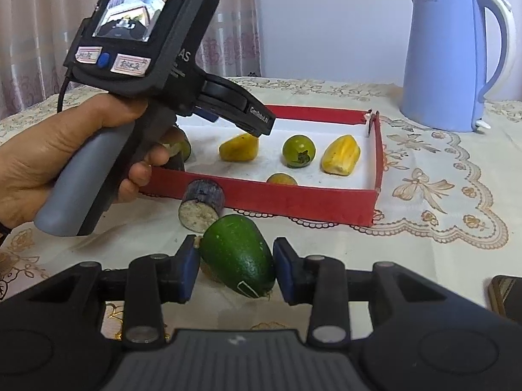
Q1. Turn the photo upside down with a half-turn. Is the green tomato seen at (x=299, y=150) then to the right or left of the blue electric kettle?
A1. Right

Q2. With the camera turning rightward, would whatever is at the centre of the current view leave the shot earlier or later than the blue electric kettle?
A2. Earlier

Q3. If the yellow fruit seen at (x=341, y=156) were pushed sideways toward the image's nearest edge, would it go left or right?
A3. Right

